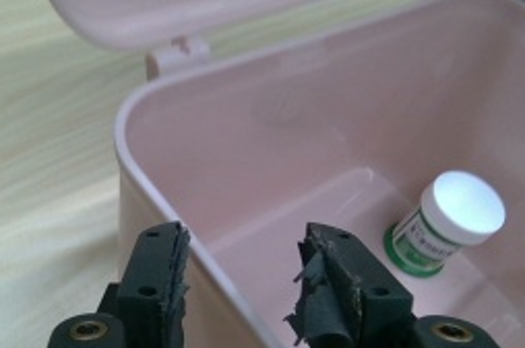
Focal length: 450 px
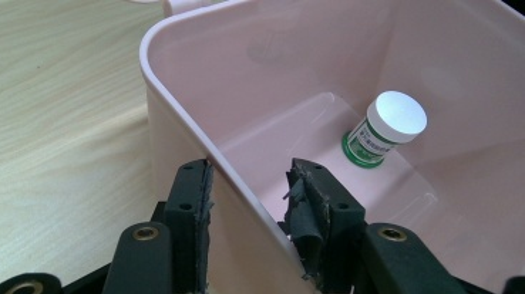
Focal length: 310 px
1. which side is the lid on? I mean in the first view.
Left.
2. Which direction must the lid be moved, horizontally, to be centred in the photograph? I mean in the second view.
Left.
